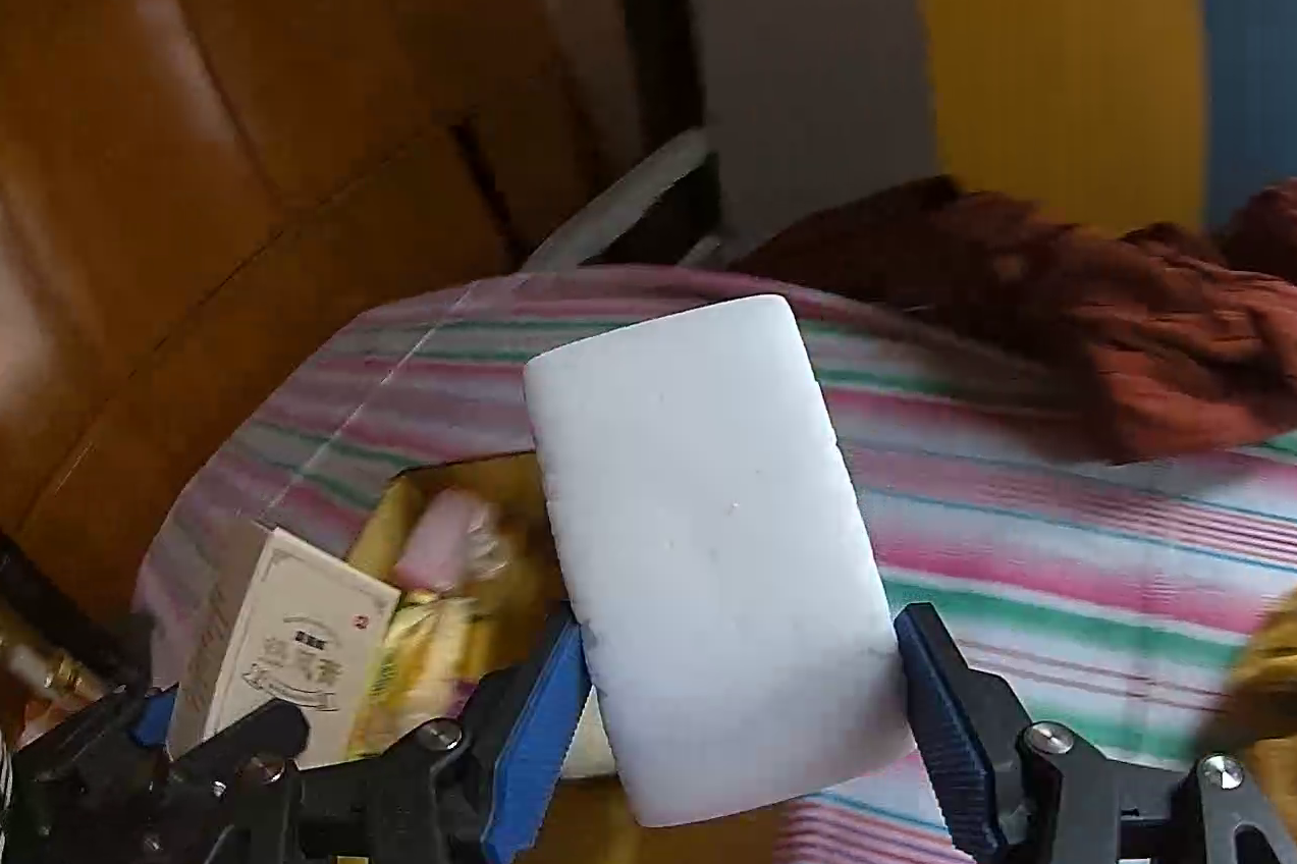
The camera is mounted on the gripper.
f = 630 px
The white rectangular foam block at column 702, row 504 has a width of 5.2 cm.
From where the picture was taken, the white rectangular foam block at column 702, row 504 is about 10.6 cm away.
